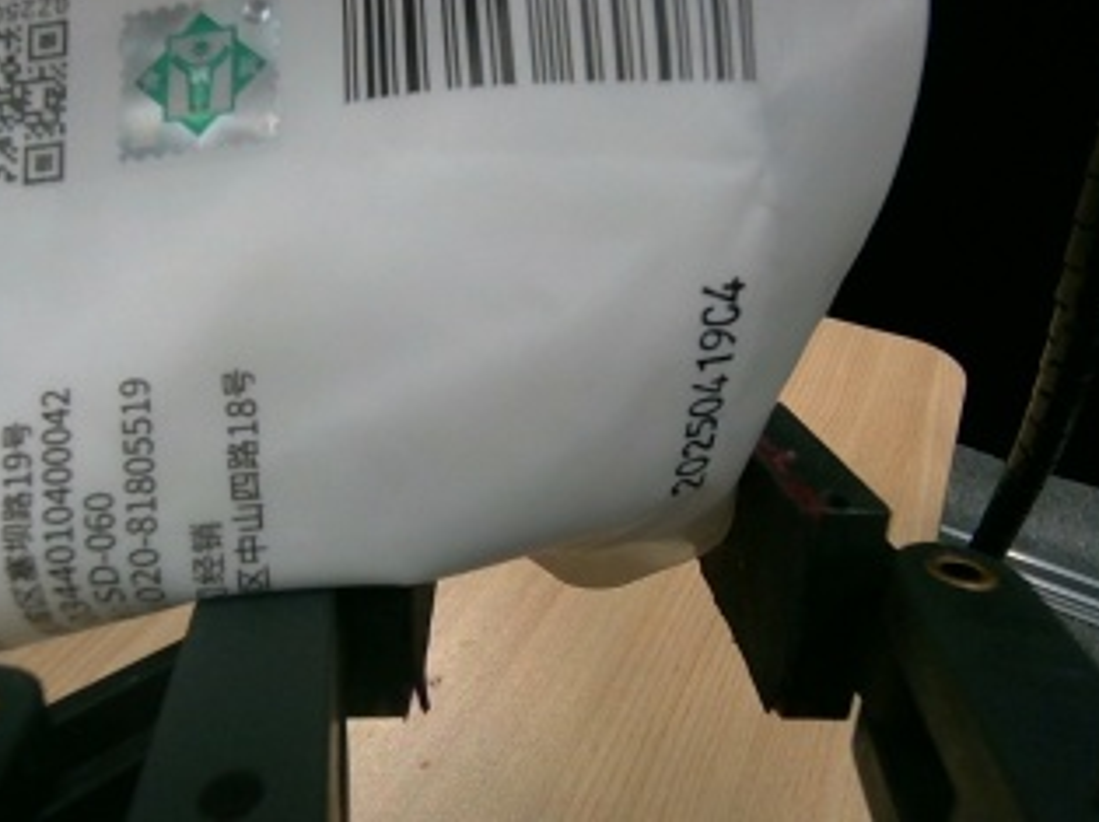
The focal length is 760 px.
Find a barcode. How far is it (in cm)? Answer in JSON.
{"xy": [439, 36], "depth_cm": 5.7}
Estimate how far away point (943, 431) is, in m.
0.286
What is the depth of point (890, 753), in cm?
7.0
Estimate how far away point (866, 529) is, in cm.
7.0
